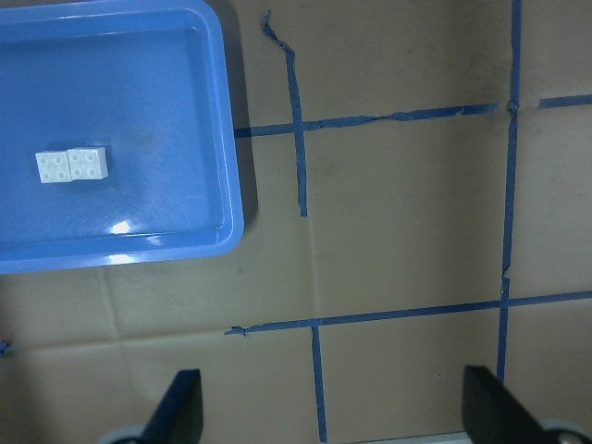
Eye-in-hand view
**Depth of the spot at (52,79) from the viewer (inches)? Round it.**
18 inches

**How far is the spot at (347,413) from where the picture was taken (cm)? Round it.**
57 centimetres

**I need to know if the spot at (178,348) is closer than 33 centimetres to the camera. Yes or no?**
no

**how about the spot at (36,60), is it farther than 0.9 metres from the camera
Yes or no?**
no

